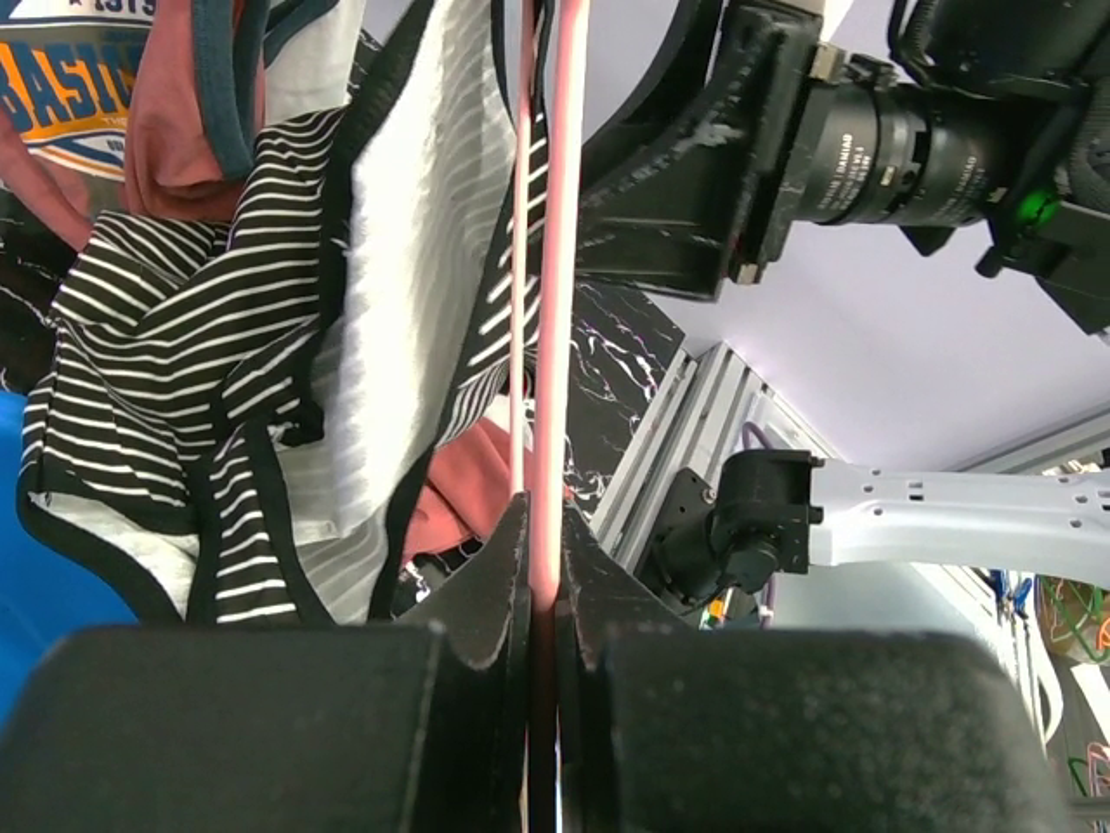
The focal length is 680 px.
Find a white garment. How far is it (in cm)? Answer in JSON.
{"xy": [309, 70], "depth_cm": 40.9}
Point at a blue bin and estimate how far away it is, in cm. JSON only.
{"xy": [52, 597], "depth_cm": 29.6}
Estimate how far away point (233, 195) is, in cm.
36.2
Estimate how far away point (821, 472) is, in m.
0.476
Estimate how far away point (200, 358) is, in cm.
31.7
